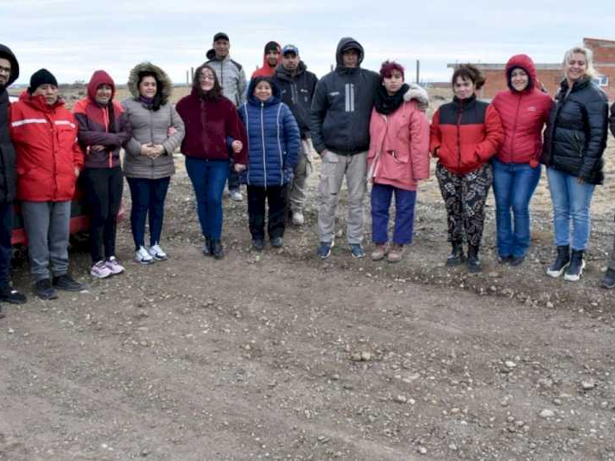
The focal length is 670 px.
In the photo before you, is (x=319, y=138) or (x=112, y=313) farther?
(x=319, y=138)

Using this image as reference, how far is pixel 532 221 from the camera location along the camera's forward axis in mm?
8056

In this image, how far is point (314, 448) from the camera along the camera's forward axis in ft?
12.0

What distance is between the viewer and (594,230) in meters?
7.50

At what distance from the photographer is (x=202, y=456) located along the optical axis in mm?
3581

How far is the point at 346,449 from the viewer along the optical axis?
11.9 feet

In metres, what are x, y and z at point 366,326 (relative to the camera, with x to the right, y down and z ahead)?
(0.47, 0.77, 5.31)

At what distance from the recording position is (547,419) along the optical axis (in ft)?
12.9

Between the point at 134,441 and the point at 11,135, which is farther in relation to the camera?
the point at 11,135

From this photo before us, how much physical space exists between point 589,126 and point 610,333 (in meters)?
1.82

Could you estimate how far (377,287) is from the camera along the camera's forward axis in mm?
6192

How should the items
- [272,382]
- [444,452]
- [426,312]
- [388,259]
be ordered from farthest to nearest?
[388,259] > [426,312] > [272,382] > [444,452]

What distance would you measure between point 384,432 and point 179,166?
35.5 feet

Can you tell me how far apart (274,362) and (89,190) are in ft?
8.91

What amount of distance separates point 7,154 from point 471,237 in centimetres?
420

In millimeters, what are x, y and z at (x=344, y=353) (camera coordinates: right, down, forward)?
(269, 893, 4823)

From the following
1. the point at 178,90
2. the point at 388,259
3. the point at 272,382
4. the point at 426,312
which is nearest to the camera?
the point at 272,382

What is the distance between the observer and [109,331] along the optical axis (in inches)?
207

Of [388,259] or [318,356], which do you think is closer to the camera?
[318,356]

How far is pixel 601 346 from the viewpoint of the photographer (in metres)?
4.88

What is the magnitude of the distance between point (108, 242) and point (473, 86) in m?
3.82

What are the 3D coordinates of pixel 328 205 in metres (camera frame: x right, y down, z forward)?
(0.22, -0.26, 7.01)

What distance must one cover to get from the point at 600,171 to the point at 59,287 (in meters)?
4.99
